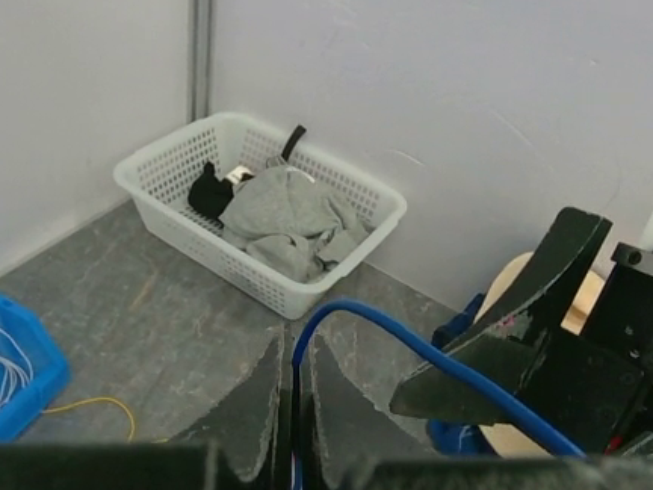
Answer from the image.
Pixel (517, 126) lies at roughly seven hundred twenty millimetres from the camera.
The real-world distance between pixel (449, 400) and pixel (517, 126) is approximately five hundred fifty-seven millimetres.
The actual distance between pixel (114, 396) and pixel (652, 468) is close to six hundred eighty-seven millimetres.
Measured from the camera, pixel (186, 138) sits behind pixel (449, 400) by six hundred fifty-four millimetres.
